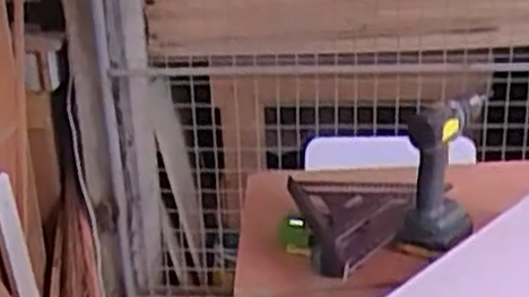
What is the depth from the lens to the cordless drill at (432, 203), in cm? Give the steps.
Opposite edges: (450, 99), (432, 254)
Real size parallel to the image plane ~ 23.2 cm
Size in the image = sqrt((450 - 432)**2 + (254 - 99)**2) = 156 px
Focal length ~ 890 px
Distance = focal length * real size / size in the image = 890 * 23.2 / 156 = 132.4 cm
